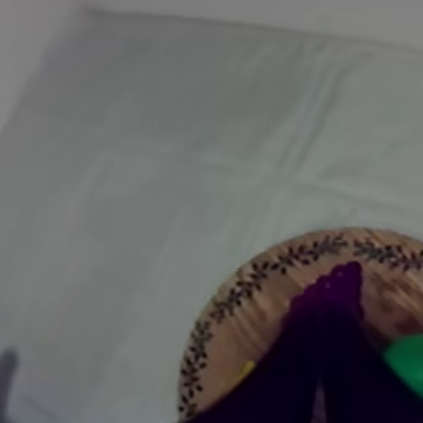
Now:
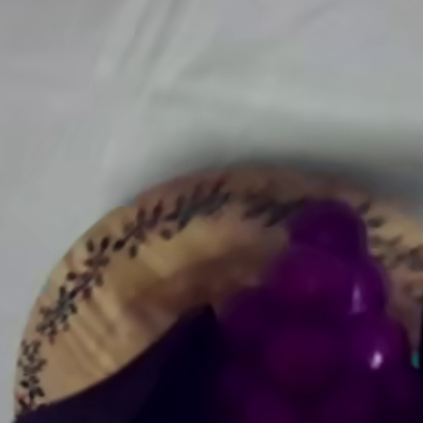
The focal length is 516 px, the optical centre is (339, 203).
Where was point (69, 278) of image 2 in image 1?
[238, 284]
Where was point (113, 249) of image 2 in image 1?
[270, 269]
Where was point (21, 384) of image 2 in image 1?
[190, 348]
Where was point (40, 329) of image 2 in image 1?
[212, 314]
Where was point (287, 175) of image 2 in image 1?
[379, 233]
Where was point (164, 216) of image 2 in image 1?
[305, 252]
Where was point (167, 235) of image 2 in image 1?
[306, 263]
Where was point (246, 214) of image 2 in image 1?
[356, 253]
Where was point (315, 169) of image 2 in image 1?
[395, 232]
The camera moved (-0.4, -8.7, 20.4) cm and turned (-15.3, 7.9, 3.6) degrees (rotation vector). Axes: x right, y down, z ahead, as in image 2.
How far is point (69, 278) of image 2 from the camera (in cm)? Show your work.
Same point in image 1: (238, 284)
Lens distortion: too large to triangulate
Estimated depth ≈ 27.4 cm
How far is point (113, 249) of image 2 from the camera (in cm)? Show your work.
Same point in image 1: (270, 269)
Lens distortion: too large to triangulate
Estimated depth ≈ 27.5 cm
